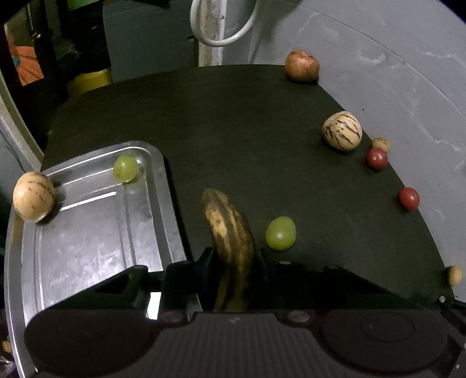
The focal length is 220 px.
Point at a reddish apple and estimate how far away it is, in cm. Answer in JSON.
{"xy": [301, 65], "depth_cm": 31.0}
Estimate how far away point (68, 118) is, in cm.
24.8
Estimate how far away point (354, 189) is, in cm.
22.8
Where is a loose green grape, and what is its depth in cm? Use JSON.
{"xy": [281, 233], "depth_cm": 16.8}
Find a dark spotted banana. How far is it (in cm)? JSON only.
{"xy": [230, 235], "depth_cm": 14.9}
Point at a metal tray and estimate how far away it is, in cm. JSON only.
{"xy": [163, 186], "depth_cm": 18.5}
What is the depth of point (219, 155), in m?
0.231
